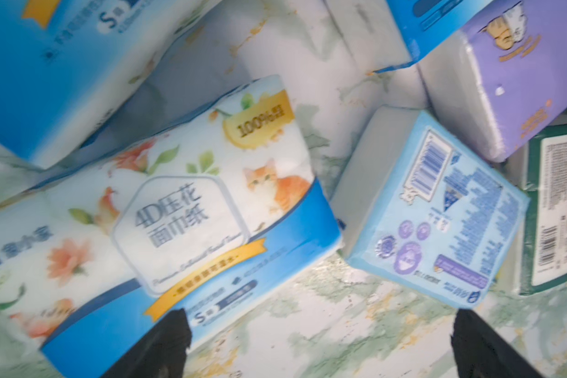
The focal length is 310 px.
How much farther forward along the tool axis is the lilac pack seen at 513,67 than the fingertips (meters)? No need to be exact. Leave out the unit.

0.14

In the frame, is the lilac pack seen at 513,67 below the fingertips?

no

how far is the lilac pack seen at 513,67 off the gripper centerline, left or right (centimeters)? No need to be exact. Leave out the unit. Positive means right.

13

